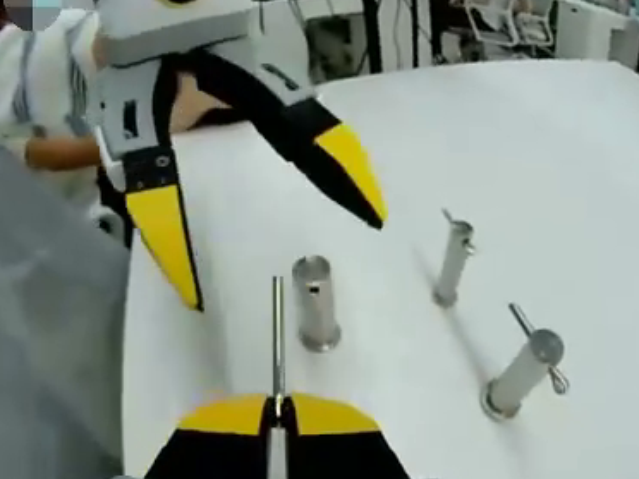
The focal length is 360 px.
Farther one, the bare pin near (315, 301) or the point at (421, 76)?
The more distant is the point at (421, 76).

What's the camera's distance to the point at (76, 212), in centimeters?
The point at (76, 212) sits about 26.1 cm away.

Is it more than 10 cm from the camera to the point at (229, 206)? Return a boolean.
true

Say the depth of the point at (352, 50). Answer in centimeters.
Roughly 208.3 cm from the viewpoint.

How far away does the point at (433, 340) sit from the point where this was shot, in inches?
Looks like 8.3 in.

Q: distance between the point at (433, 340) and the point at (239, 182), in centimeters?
approx 23.9 cm

